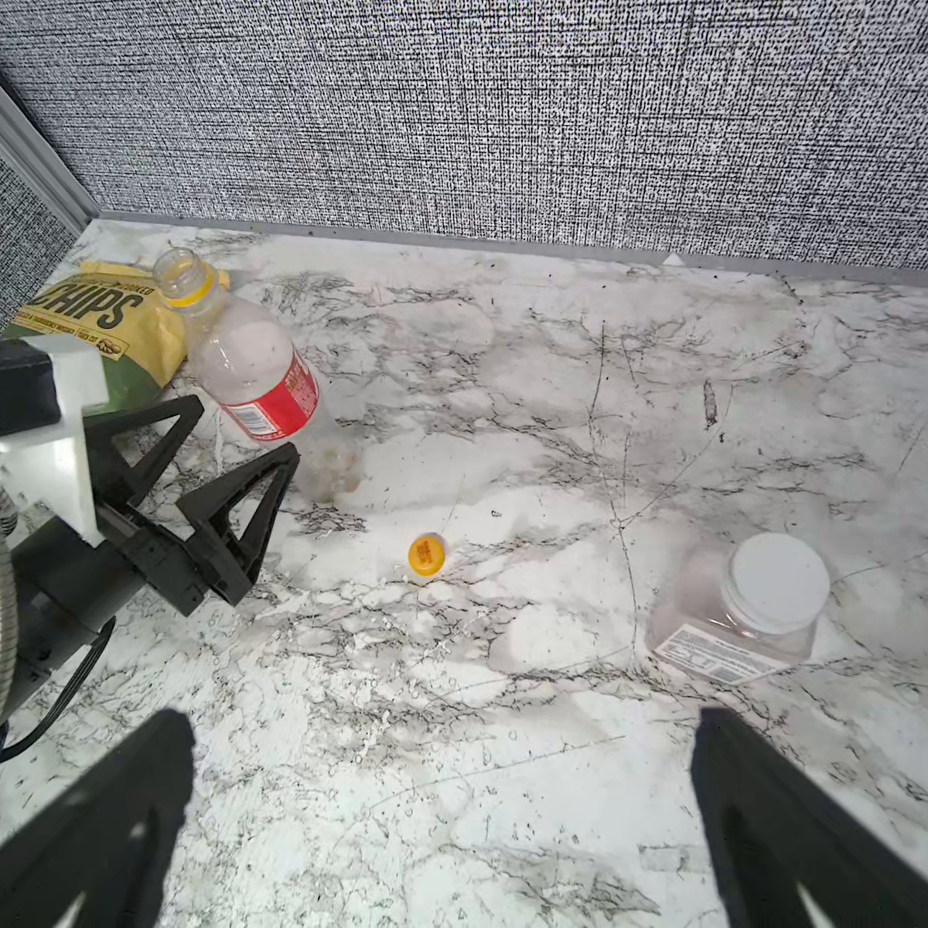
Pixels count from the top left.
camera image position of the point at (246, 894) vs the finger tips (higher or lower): lower
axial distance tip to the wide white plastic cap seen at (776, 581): 12.2 cm
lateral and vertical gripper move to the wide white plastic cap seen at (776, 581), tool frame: right: 14.5 cm, down: 6.5 cm
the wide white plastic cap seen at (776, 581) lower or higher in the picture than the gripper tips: higher
